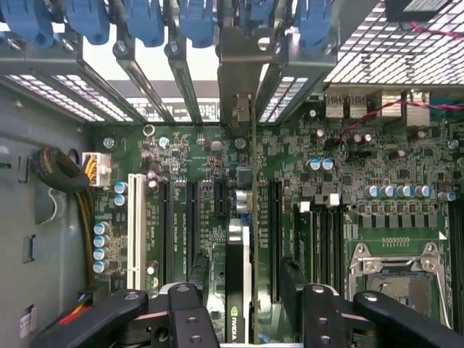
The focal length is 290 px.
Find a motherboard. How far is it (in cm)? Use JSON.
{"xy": [355, 206], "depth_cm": 22.1}
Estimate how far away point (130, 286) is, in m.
0.20
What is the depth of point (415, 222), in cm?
21.9
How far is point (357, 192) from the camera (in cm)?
22.1
